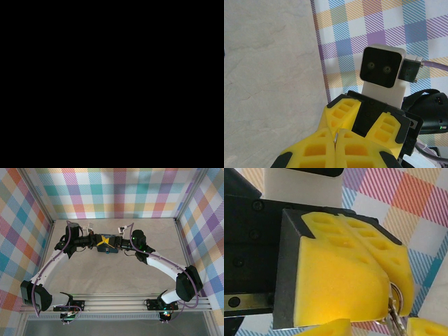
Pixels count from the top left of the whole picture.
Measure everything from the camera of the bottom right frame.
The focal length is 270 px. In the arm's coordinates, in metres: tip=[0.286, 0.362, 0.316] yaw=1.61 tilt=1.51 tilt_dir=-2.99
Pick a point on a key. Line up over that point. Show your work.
Key: pixel (395, 324)
Going straight down, the gripper lands at: (378, 331)
Offset right in the image ≈ 0.007 m
Offset up in the image ≈ -0.001 m
Image right, in the arm's axes = (cos(yaw), sin(yaw)) = (cos(1.61), sin(1.61)) = (-0.039, 0.999)
Image up, in the arm's axes = (-sin(yaw), cos(yaw)) = (-0.999, -0.039)
Move = offset right × image right + offset up × image up = 0.007 × (-0.039, 0.999) + (-0.001) × (-0.999, -0.039) = (0.001, 0.007) m
New position = tip + move = (0.286, 0.362) + (0.001, 0.007) = (0.287, 0.369) m
Distance to move = √(0.001² + 0.007²) = 0.007 m
Already lined up (within 0.02 m)? 0.007 < 0.02, so yes
